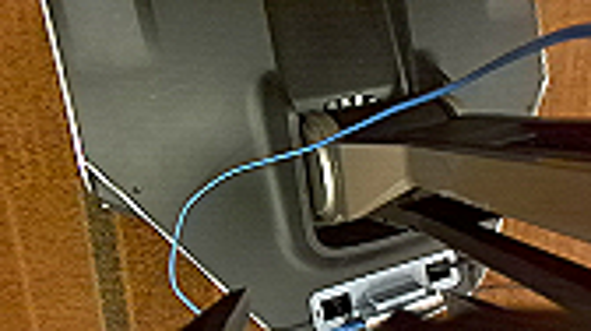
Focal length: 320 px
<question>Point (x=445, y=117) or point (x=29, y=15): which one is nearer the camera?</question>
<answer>Point (x=445, y=117) is nearer the lens.</answer>
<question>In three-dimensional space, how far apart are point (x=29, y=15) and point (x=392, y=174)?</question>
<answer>Just about 655 mm.</answer>
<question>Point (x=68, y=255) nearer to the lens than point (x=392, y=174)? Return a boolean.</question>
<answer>false</answer>
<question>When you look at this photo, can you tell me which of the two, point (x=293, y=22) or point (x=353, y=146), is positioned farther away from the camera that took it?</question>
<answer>Point (x=293, y=22) is more distant.</answer>
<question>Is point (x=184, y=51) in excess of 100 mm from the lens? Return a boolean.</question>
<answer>true</answer>
